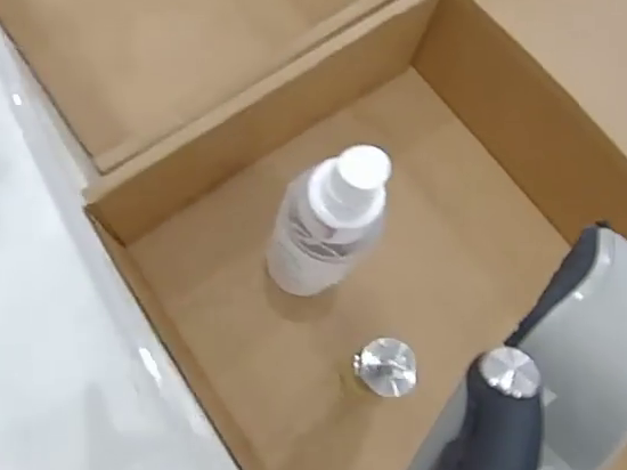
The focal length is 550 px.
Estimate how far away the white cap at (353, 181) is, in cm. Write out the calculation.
Real size ≈ 1.7 cm
Edges: (330, 171), (381, 194)
Size in the image = √((381 - 330)² + (194 - 171)²) = 56 px
Distance = focal length · real size / size in the image = 550 · 1.7 / 56 = 16.7 cm
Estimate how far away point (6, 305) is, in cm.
29.6
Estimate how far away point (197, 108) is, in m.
0.249
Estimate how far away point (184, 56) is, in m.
0.330
